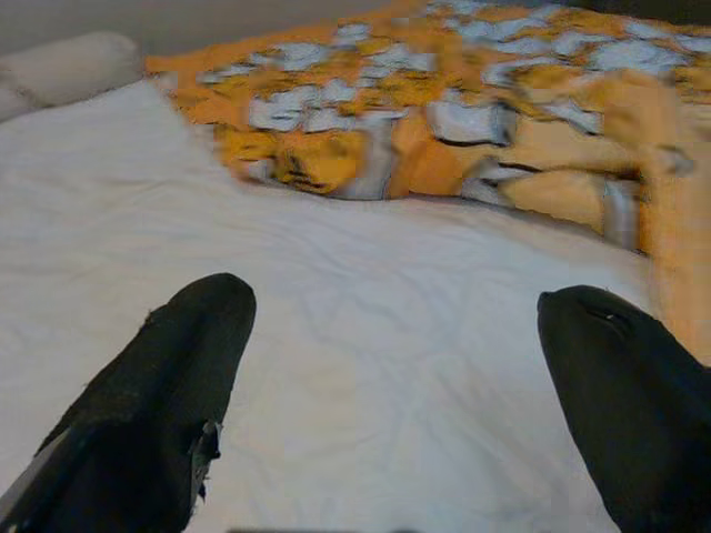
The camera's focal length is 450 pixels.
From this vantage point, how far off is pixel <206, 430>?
I'd say 7.6 cm.
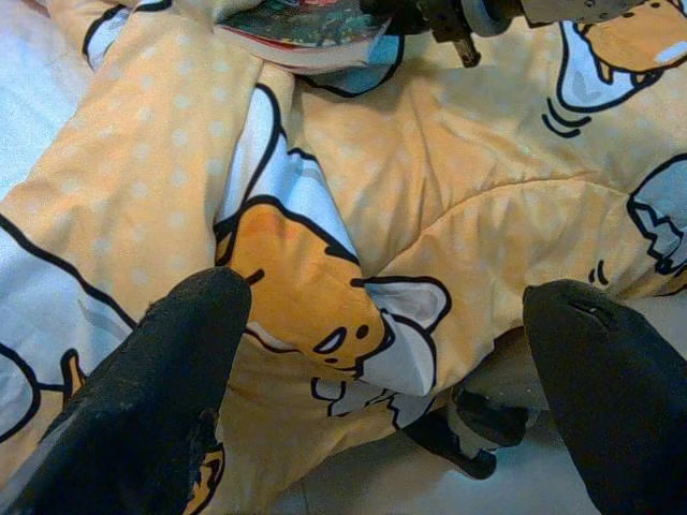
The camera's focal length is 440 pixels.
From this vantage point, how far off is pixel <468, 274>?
I'd say 35.5 cm.
